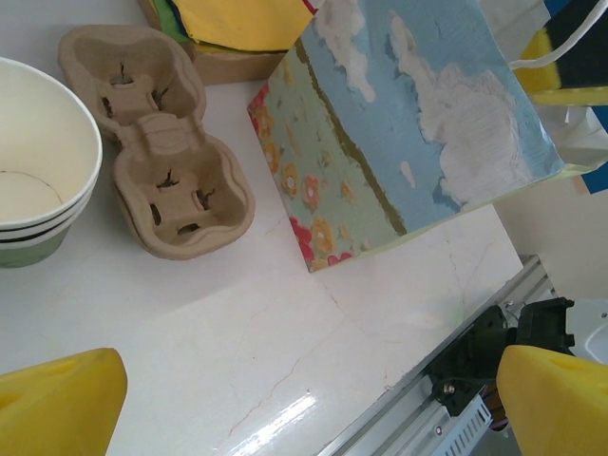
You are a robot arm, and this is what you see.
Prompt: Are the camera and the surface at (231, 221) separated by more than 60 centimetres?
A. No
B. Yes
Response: A

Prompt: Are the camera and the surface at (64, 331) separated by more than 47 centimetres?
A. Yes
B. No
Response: B

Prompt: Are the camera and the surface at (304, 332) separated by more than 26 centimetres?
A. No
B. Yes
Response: B

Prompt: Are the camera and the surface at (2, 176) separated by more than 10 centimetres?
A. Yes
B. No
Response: A

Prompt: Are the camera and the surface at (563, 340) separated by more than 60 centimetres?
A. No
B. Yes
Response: A

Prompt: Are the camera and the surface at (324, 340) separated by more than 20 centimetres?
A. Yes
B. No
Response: A

